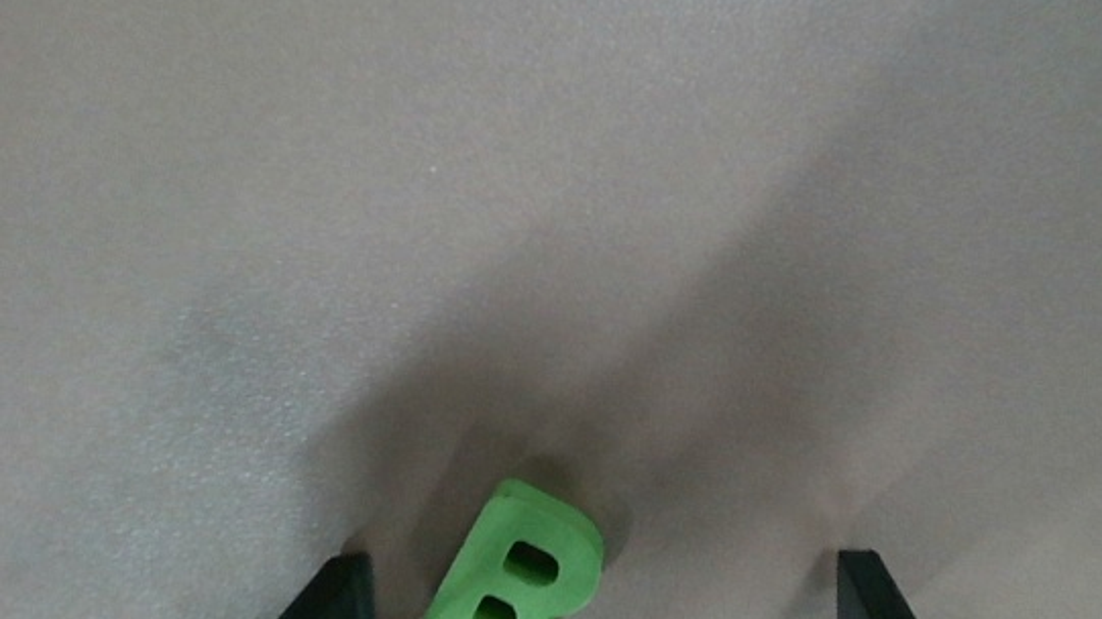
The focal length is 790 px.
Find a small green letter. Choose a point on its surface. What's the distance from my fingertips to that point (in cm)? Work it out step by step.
Where the fingertips would meet: pixel (604, 567), depth ≈ 16.4 cm
Small green letter: pixel (526, 567), depth ≈ 14.4 cm
Forward = object depth - fingertip depth = 14.4 - 16.4 = -2.0 cm
Right of the fingertips ≈ -1.3 cm
Down from the fingertips ≈ -0.7 cm
Straight-line distance = √(forward² + right² + down²) = √((-2.0)² + (-1.3)² + (-0.7)²) = 2.5 cm
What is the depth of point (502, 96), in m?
0.133
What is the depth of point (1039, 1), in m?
0.133
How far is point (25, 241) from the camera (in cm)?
13.5
